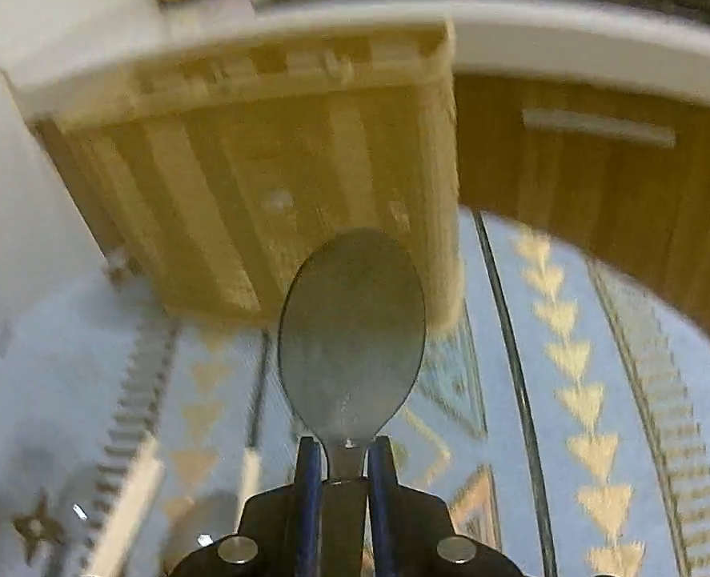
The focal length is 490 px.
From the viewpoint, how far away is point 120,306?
329 mm

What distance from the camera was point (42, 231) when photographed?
625mm

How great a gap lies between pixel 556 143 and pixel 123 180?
1.203 ft

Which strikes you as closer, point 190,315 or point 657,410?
point 657,410

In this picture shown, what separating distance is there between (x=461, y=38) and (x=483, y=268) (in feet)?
0.691

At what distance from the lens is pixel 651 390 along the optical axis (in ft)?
0.697

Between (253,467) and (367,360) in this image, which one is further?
(253,467)

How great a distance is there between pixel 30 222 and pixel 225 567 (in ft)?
2.331

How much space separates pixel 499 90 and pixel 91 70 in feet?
1.466

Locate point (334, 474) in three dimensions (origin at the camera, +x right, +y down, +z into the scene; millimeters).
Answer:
(-5, 48, 122)

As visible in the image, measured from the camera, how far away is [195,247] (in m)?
0.248

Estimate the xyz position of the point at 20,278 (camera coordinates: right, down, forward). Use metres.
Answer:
(-0.478, -0.027, 0.591)

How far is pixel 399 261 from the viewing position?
0.134 m

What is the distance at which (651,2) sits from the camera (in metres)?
0.370

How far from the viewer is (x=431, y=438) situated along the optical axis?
0.220 metres

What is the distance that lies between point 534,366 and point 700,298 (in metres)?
0.402

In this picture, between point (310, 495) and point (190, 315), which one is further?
point (190, 315)

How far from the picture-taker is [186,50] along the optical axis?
241mm

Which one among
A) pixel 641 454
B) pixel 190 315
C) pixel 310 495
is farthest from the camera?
pixel 190 315

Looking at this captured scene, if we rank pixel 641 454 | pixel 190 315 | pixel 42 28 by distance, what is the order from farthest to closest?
pixel 42 28 → pixel 190 315 → pixel 641 454

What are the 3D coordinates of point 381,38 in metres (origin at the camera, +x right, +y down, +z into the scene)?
(0.013, -0.118, 0.210)

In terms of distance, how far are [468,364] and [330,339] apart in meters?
0.131

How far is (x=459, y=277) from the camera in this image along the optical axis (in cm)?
28.8
